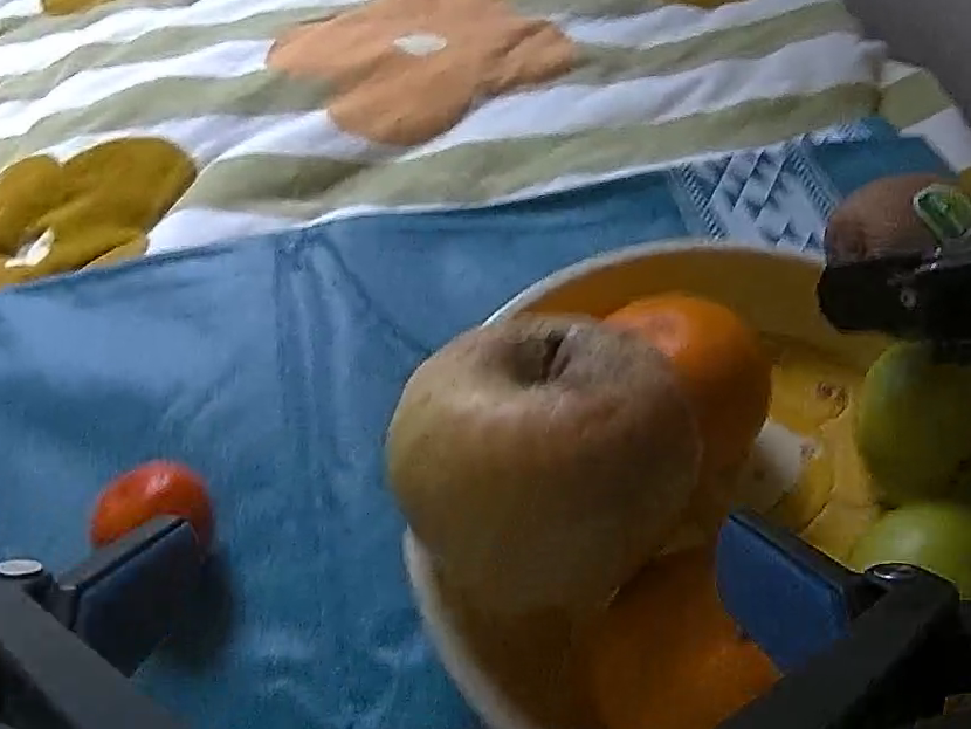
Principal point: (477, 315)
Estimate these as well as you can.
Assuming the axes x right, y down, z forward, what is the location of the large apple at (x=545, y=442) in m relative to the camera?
[0.018, 0.024, 0.179]
